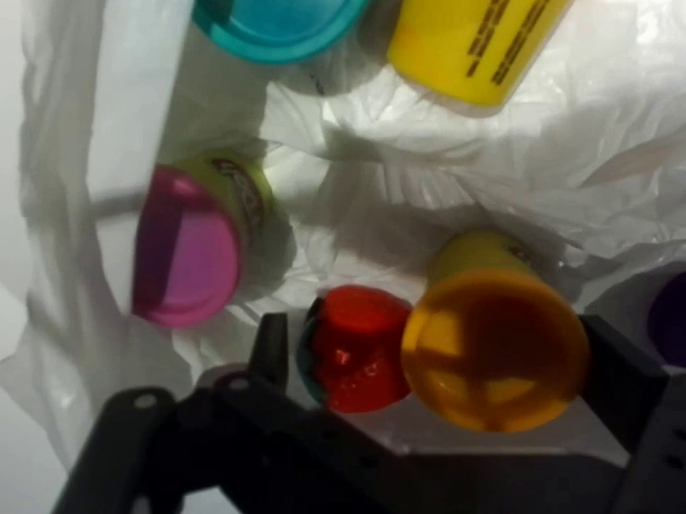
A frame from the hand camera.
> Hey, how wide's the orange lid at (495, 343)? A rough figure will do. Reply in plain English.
About 50mm, judging by the image.
